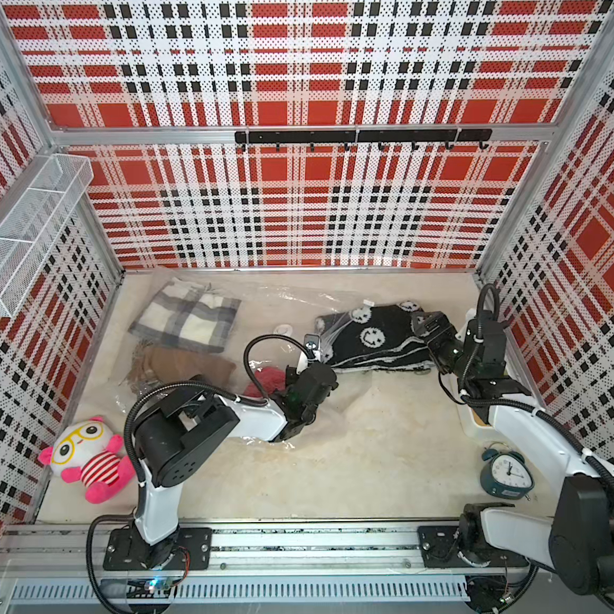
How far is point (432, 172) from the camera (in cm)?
102.4
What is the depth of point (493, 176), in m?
1.020
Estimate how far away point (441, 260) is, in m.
1.255
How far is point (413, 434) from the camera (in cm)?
90.1
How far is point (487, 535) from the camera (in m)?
0.631
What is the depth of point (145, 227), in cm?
115.2
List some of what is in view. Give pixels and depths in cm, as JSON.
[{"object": "pink striped plush toy", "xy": [86, 452], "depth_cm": 79.0}]
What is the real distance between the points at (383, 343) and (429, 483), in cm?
33.3
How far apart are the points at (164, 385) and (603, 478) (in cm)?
52.7
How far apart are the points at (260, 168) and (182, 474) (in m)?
0.775
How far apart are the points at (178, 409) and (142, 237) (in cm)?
80.5
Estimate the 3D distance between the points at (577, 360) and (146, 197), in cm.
115.3
